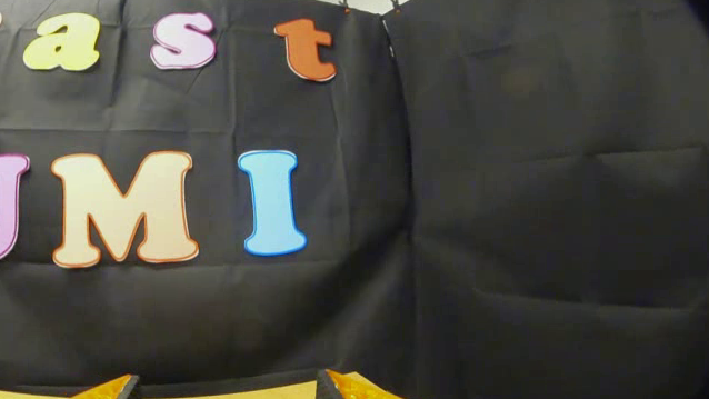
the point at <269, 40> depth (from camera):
42.0 inches
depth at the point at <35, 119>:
24.8 inches
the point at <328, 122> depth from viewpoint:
43.2 inches
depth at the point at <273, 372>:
34.2 inches
